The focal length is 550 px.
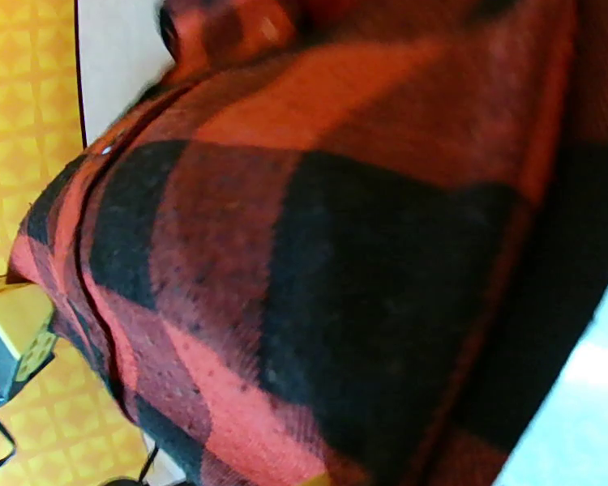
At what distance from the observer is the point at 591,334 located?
165mm

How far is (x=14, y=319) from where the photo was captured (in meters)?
0.254

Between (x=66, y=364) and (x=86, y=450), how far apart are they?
0.142m

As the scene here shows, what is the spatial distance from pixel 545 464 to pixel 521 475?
16 mm

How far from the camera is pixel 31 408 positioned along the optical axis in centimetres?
67.0

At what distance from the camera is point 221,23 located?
253 millimetres

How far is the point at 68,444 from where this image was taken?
2.315 feet

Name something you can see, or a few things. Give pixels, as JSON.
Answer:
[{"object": "cloth", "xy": [355, 246]}]

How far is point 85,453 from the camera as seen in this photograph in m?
0.721

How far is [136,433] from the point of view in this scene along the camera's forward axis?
2.530 feet

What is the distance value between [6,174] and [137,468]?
47.9 centimetres

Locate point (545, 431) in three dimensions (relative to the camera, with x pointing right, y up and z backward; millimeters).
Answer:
(91, -75, -185)

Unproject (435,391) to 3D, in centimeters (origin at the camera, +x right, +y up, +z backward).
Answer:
(1.8, -2.2, -7.4)

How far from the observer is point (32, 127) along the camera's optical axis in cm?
66.0

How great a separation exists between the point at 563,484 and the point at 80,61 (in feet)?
2.160
